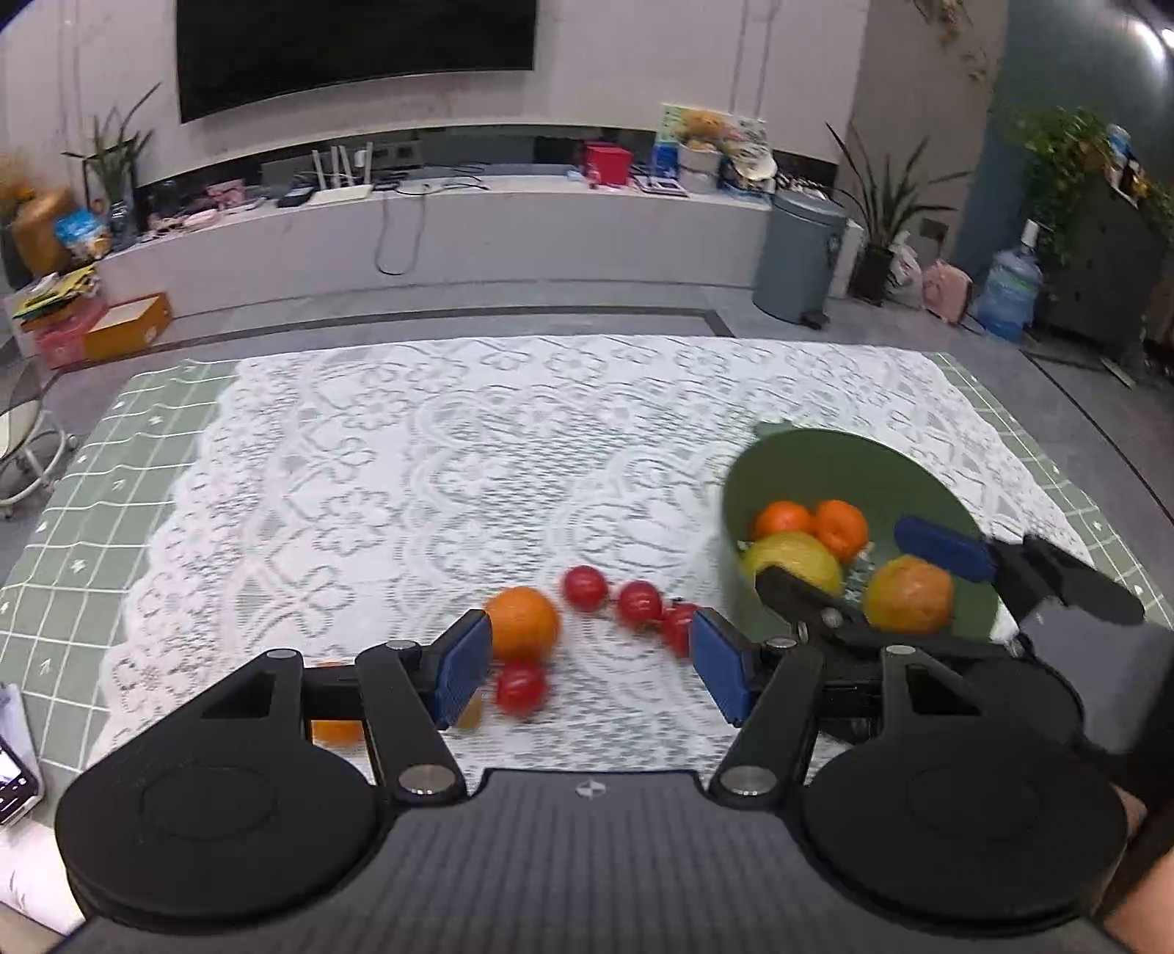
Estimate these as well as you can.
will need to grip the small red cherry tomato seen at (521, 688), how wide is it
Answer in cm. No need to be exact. About 3 cm across.
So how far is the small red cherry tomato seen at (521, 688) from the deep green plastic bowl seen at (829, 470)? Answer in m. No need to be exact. 0.26 m or so.
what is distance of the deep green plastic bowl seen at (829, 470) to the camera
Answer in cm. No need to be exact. Roughly 38 cm from the viewpoint.
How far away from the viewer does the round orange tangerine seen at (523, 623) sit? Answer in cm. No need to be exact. 29 cm or so.
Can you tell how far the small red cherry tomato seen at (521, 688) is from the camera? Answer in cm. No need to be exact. The camera is 28 cm from the small red cherry tomato seen at (521, 688).
